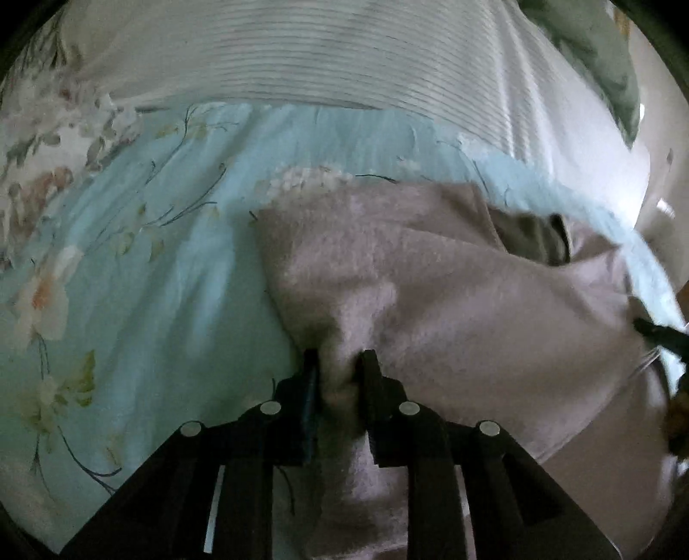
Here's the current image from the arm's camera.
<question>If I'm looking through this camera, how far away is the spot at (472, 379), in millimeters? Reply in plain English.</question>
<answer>The estimated depth of the spot at (472, 379) from the camera is 116 mm.</answer>
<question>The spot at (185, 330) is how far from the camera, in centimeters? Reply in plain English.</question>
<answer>The z-distance from the camera to the spot at (185, 330) is 11.4 cm.</answer>
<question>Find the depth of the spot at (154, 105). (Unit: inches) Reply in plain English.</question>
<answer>From the lens, the spot at (154, 105) is about 8.6 in away.</answer>
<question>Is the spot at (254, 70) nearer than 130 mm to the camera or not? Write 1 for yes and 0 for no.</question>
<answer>0</answer>
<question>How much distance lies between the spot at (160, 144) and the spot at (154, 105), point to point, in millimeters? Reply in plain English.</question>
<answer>The spot at (160, 144) and the spot at (154, 105) are 118 mm apart.</answer>
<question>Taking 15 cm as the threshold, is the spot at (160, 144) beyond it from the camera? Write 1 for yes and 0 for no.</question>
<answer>1</answer>
